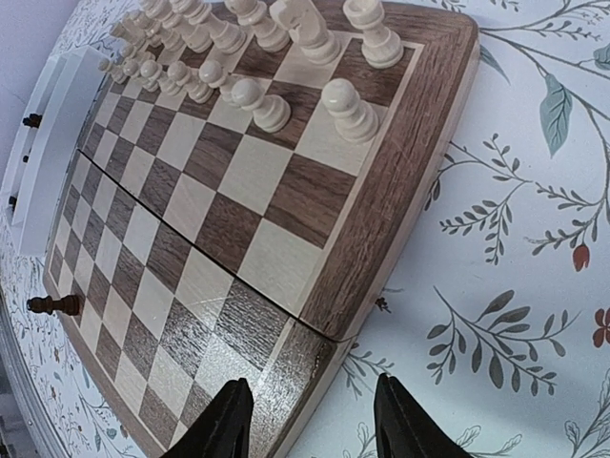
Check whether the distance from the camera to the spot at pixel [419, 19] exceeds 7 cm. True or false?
true
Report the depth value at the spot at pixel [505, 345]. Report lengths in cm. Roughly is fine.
about 10 cm
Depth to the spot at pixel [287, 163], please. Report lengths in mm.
about 132 mm
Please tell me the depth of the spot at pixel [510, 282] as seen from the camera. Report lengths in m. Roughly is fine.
about 0.11 m
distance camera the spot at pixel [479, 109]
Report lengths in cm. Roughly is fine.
about 12 cm
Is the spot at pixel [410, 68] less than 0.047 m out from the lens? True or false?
false
